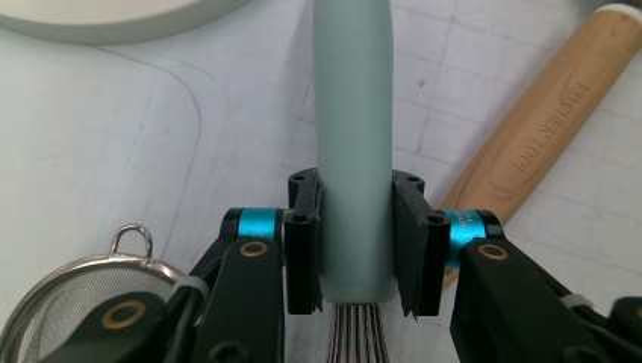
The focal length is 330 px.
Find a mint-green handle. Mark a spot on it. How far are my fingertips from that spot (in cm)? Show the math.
Where the fingertips would meet: at (351, 199), depth ≈ 11.2 cm
Mint-green handle: at (353, 21), depth ≈ 8.6 cm
Ahead = object depth - fingertip depth = 8.6 - 11.2 = -2.6 cm
Right of the fingertips ≈ -0.2 cm
Down from the fingertips ≈ -4.8 cm
Total distance = √(ahead² + right² + down²) = √((-2.6)² + (-0.2)² + (-4.8)²) = 5.5 cm
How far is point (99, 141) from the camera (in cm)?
12.6
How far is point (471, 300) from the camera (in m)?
0.066
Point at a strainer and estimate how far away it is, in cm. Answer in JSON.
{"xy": [100, 276], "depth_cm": 8.3}
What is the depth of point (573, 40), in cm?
11.7
